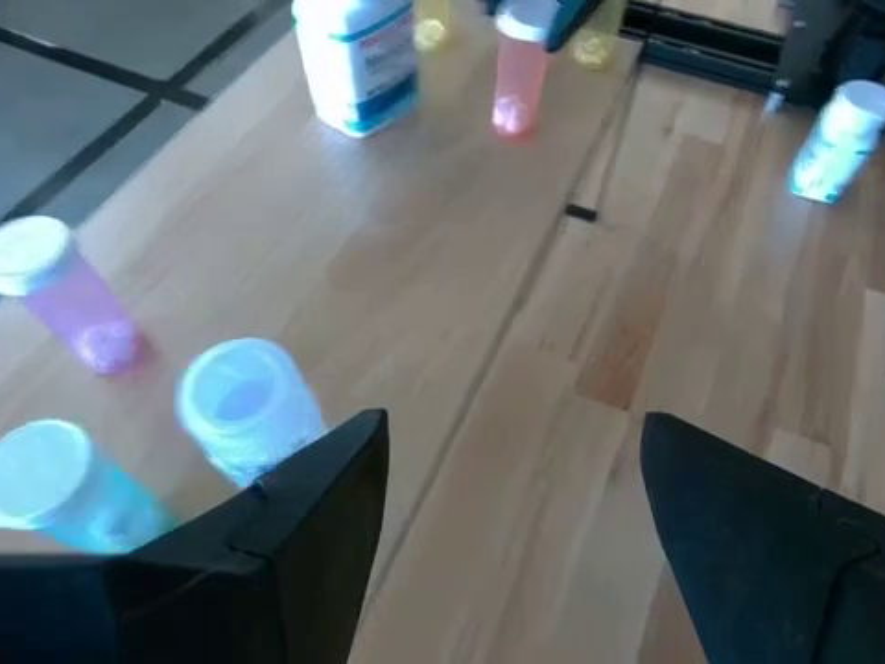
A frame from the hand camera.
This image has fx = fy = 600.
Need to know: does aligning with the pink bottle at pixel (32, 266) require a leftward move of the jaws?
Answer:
Yep.
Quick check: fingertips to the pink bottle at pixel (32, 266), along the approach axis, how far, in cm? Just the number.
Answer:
7.7
